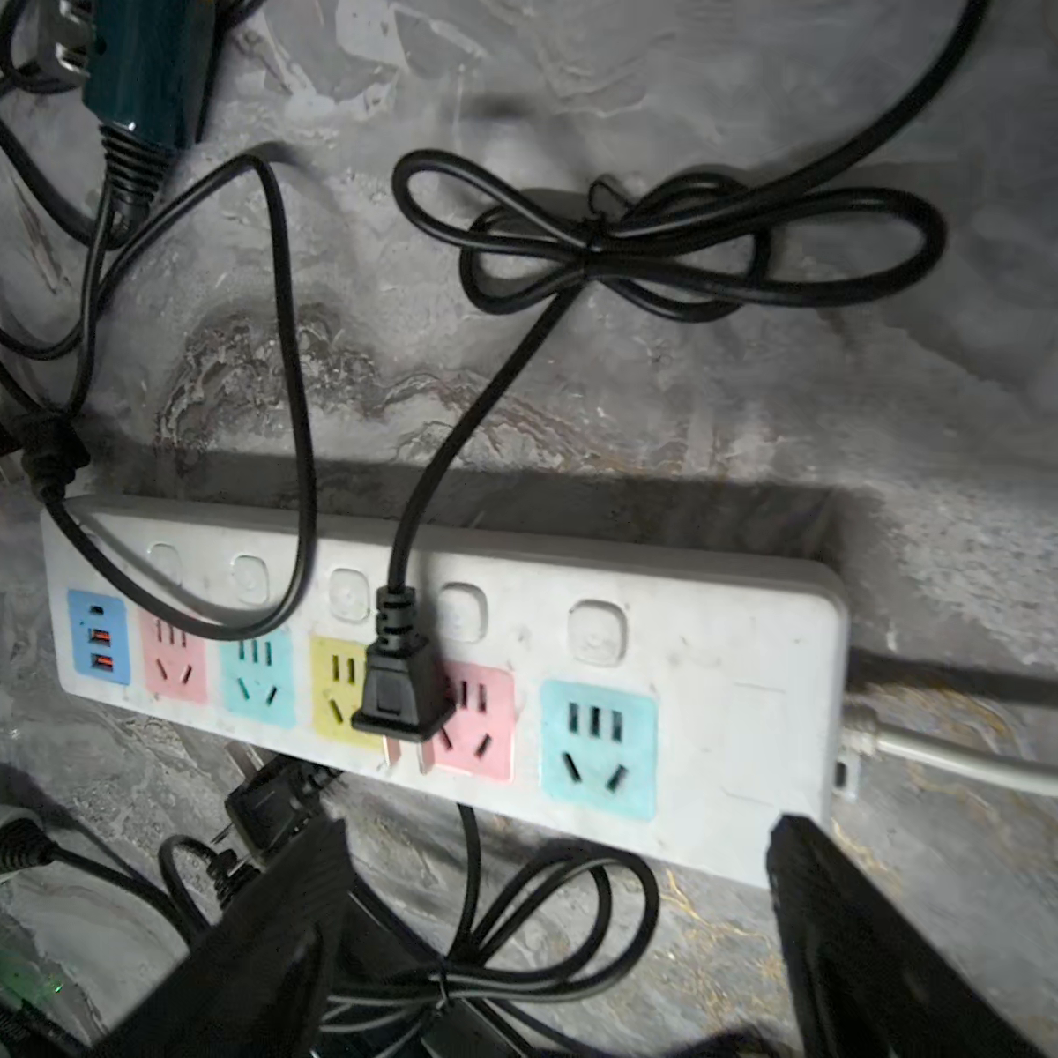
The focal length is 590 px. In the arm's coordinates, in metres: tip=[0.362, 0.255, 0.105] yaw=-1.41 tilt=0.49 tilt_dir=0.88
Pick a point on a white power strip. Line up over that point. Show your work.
White power strip: pixel (646, 670)
Spot straight below the gripper: (668, 698)
Error right in the picture ≈ -0.006 m
Error up in the picture ≈ 0.006 m
Picture right, in the arm's axes = (cos(yaw), sin(yaw)) = (cos(-1.41), sin(-1.41)) = (0.160, -0.987)
Picture up, in the arm's axes = (-sin(yaw), cos(yaw)) = (0.987, 0.160)
Move = error right · picture right + error up · picture up = -0.006 · (0.160, -0.987) + 0.006 · (0.987, 0.160) = (0.005, 0.007) m
Goal = tip + move = (0.362, 0.255) + (0.005, 0.007) = (0.367, 0.262) m
Length of the move = √(0.005² + 0.007²) = 0.009 m
Lined up to begin with (within 0.02 m)? 0.009 < 0.02, so yes
